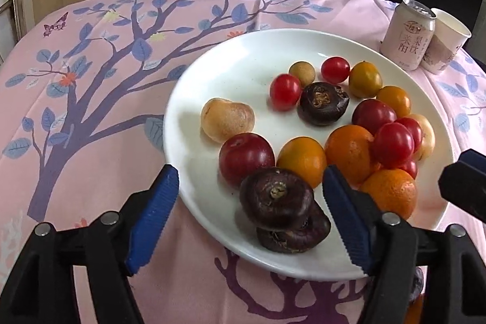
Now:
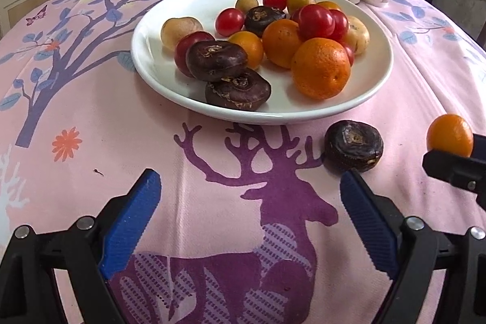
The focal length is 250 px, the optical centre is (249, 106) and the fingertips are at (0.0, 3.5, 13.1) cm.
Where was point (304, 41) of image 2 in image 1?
[376, 169]
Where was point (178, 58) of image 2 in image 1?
[225, 171]
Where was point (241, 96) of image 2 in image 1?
[299, 241]
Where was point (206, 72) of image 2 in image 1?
[266, 225]
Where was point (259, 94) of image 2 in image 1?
[318, 234]
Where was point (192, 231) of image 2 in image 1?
out of view
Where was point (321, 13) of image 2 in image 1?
[401, 136]
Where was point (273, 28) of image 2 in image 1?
[340, 138]
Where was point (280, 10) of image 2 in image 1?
[342, 88]
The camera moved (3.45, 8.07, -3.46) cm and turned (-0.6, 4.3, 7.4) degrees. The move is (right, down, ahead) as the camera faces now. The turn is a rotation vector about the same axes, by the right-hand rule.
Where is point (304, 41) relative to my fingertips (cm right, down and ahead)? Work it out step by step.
In image 1: (376, 169)
Lens distortion: noticeable, but triangulation still works here
Without the rotation = (376, 169) rotated by (0.6, -4.3, -7.4) degrees = (360, 149)
Shift in y = 149 - 41 = 108 px
Pixels from centre = 149 - 106 = 43 px
Depth = (focal length * move down - pixels from centre * move ahead) / shift = (250 * 8.07 - 43 * (-3.46)) / 108 = (2017.5 - (-148.78)) / 108 = 2166.28 / 108 = 20.1 cm
Right of the camera: about 4.5 cm
Down from the camera: about -5.4 cm
Offset = (right, down, depth) - fingertips = (4.5, -5.4, 20.1) - (0.0, 3.5, 13.1) = (4.5, -8.9, 7.0) cm
Would closing now pinch that exact spot? no
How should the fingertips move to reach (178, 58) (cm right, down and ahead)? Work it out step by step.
In image 1: (225, 171)
Lens distortion: small
Without the rotation = (225, 171) rotated by (0.6, -4.3, -7.4) degrees = (215, 173)
Shift in y = 173 - 58 = 115 px
Pixels from centre = 173 - 106 = 67 px
Depth = (focal length * move down - pixels from centre * move ahead) / shift = (250 * 8.07 - 67 * (-3.46)) / 115 = (2017.5 - (-231.82)) / 115 = 2249.32 / 115 = 19.6 cm
Right of the camera: about -5.9 cm
Down from the camera: about -3.9 cm
Offset = (right, down, depth) - fingertips = (-5.9, -3.9, 19.6) - (0.0, 3.5, 13.1) = (-5.9, -7.4, 6.5) cm
Would closing now pinch that exact spot? no
